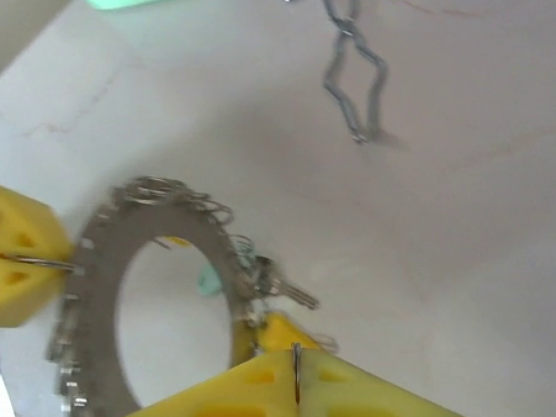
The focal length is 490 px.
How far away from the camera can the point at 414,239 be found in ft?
0.885

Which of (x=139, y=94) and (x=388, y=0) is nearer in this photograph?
(x=388, y=0)

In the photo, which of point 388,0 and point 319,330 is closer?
point 319,330

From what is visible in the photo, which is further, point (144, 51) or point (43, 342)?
point (144, 51)

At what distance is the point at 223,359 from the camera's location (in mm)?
292

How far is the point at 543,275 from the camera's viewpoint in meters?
0.232

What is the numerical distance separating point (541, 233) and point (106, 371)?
0.692 feet

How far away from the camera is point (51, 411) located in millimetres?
335

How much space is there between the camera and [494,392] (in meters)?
0.221

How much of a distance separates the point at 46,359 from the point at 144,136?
0.628 feet

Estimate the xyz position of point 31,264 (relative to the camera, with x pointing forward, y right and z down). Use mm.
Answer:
(169, -85, 19)

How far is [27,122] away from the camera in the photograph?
0.518 m

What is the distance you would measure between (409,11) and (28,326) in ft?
1.225

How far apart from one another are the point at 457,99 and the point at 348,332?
15.7cm

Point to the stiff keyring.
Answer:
(96, 290)

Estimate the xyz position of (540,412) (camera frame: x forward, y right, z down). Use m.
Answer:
(0.209, 0.116, 0.090)

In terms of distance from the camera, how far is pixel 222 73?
1.340 ft

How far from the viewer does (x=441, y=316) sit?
24.6 cm
